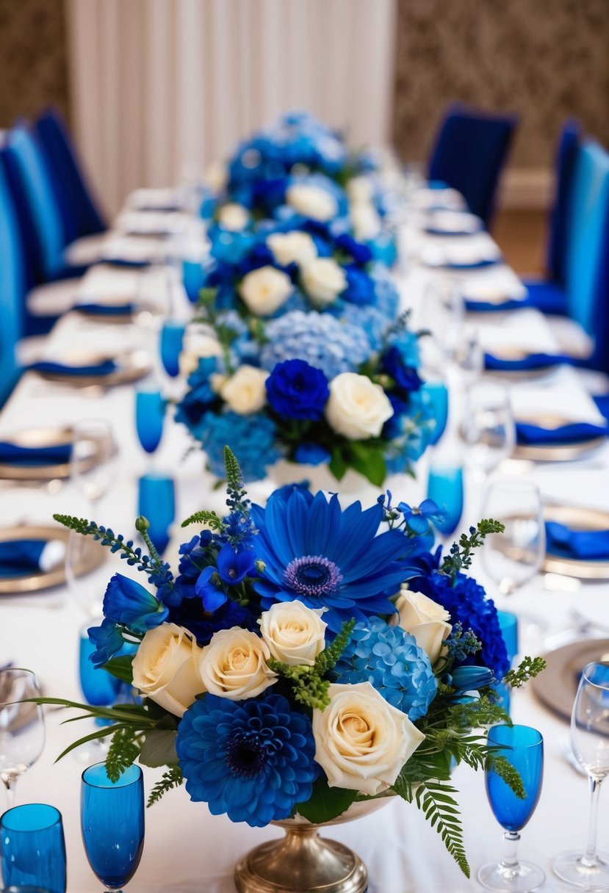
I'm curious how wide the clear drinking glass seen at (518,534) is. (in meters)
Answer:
The clear drinking glass seen at (518,534) has a width of 0.06 meters.
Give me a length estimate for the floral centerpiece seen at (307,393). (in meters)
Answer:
The true length of the floral centerpiece seen at (307,393), not its pixel size, is 0.29 meters.
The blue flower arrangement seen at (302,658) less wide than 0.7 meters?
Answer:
yes
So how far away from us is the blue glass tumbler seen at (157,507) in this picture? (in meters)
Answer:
The distance between the lens and the blue glass tumbler seen at (157,507) is 2.13 meters.
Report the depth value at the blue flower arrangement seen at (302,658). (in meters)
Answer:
The distance from the camera to the blue flower arrangement seen at (302,658) is 1.55 meters.
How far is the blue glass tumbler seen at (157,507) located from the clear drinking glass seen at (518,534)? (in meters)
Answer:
Going straight from the blue glass tumbler seen at (157,507) to the clear drinking glass seen at (518,534) covers 0.41 meters.
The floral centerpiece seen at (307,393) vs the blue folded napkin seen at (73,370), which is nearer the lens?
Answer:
In this photo, of the floral centerpiece seen at (307,393) and the blue folded napkin seen at (73,370), the one closer to the camera is the floral centerpiece.
